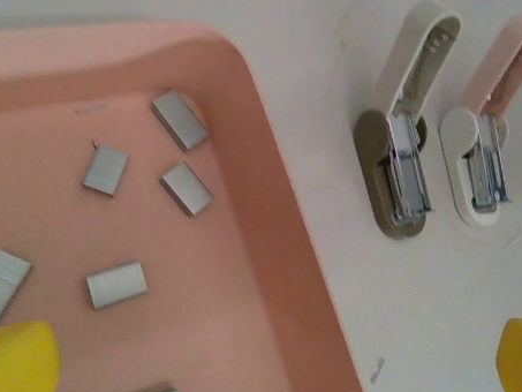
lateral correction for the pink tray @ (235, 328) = left
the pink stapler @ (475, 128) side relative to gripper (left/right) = right
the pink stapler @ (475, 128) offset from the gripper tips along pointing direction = 16 centimetres
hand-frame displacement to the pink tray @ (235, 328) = left 2 centimetres, down 6 centimetres and forward 7 centimetres
